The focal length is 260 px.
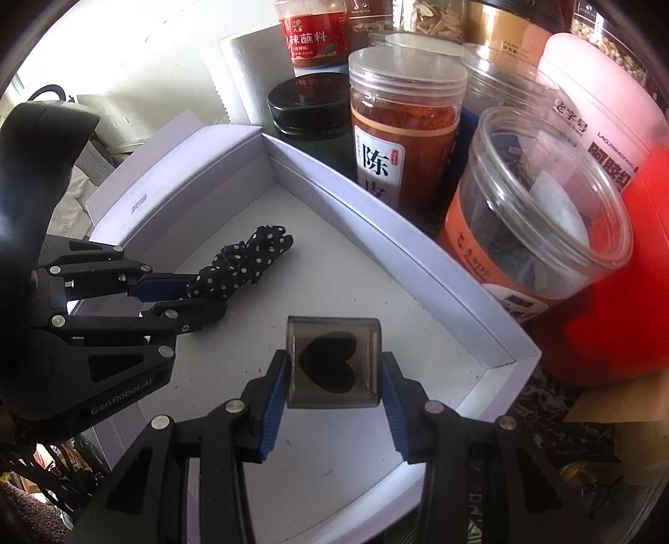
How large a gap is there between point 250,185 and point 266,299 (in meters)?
0.101

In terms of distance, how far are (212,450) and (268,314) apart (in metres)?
0.123

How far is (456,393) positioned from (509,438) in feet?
0.316

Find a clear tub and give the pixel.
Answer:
(540, 209)

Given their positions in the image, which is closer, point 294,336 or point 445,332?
point 294,336

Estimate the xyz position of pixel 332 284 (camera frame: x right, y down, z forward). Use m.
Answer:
(0.000, 0.003, 0.174)

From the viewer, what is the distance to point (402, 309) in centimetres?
16.2

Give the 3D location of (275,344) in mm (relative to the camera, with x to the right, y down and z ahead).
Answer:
(-37, 41, 160)

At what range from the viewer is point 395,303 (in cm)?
16.4

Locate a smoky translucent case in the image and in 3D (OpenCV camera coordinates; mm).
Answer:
[333, 362], at (0, 35, 106)

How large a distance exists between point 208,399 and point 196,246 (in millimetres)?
124

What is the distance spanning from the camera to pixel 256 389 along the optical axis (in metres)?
0.080

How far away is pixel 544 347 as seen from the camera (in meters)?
0.129

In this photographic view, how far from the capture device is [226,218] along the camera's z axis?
0.202m

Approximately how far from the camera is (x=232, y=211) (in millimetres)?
203

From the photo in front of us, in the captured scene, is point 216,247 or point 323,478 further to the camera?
point 216,247

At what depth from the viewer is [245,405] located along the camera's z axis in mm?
69

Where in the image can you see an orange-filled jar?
(404, 138)

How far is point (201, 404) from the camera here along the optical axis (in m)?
0.145

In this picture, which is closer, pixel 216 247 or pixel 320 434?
pixel 320 434
